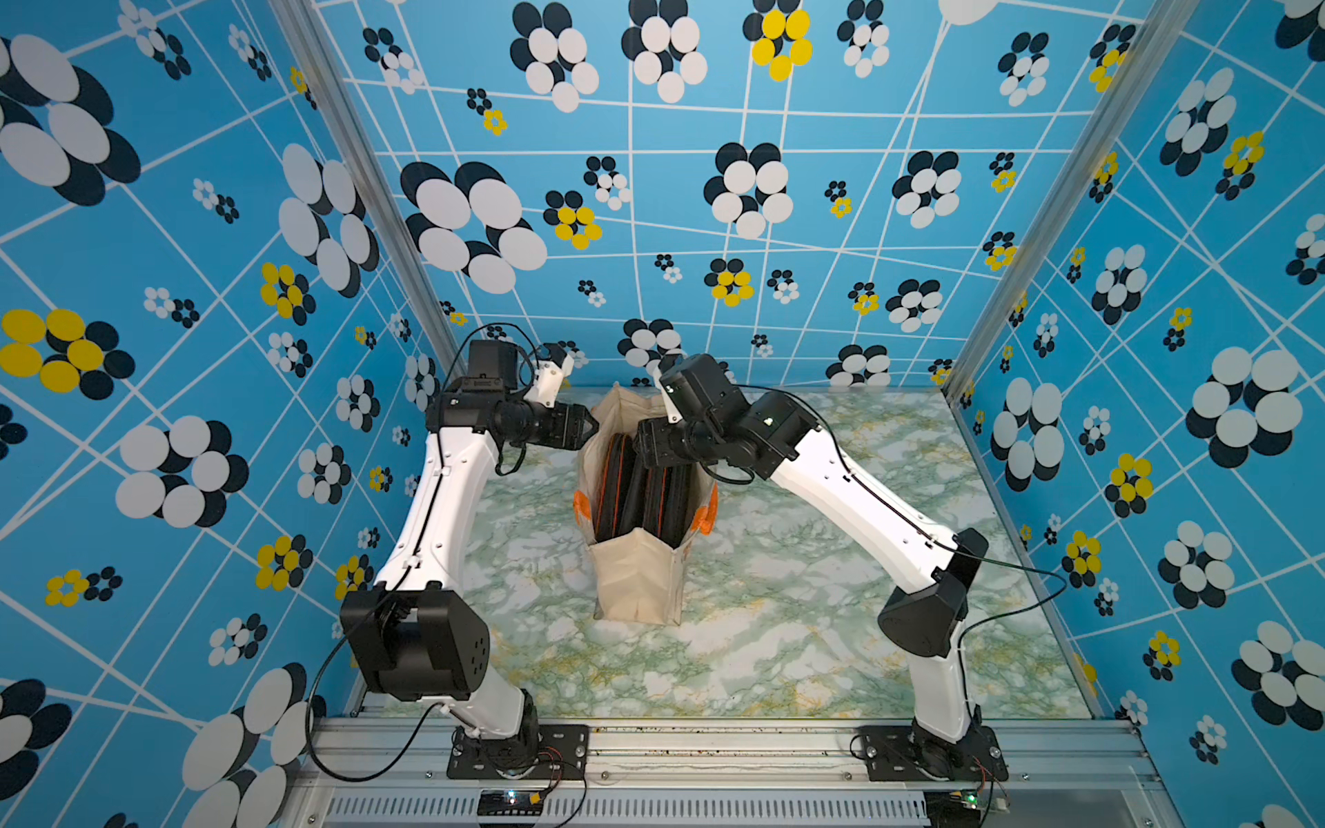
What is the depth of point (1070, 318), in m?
0.90
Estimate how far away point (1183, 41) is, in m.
0.69
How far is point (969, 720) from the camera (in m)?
0.64
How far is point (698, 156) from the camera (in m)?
0.86
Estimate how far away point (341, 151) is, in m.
0.81
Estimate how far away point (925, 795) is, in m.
0.72
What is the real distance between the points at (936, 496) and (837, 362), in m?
0.38
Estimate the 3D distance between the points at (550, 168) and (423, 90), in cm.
21.0
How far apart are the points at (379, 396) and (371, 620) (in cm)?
61.7
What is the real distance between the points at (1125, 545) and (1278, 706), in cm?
24.2
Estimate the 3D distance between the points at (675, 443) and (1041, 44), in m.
0.79
